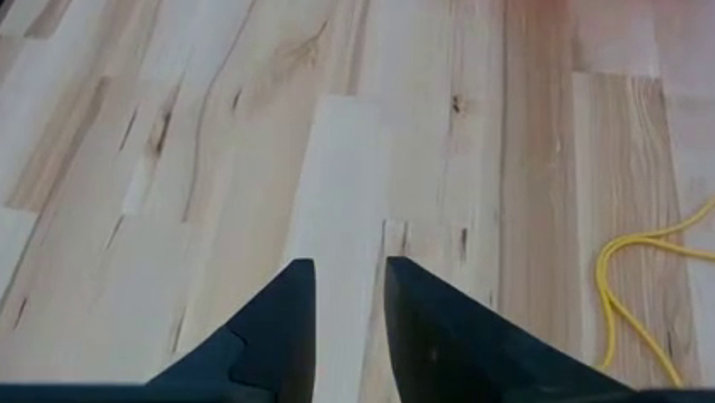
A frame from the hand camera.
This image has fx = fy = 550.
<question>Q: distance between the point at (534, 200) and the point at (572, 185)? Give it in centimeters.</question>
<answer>2.0 centimetres</answer>
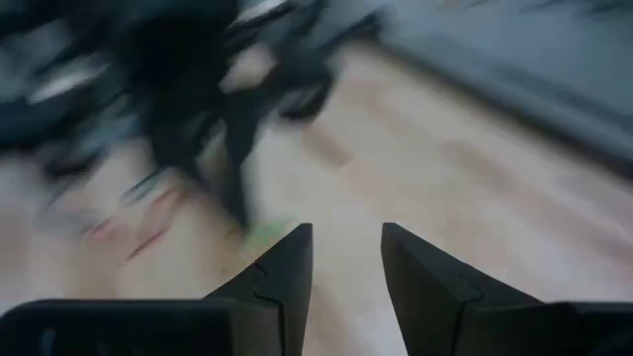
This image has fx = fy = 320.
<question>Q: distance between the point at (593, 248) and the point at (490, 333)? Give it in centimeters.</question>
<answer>34.2 centimetres</answer>
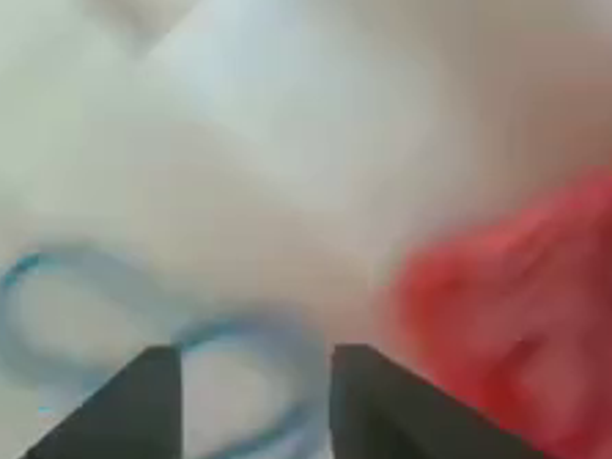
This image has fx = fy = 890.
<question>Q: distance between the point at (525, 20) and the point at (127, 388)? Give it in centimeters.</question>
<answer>15.2 centimetres</answer>
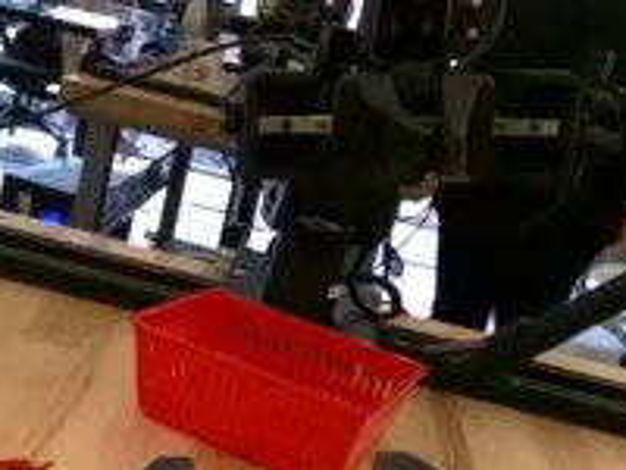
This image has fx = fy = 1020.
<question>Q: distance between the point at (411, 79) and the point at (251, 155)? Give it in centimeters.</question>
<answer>9.9 centimetres</answer>
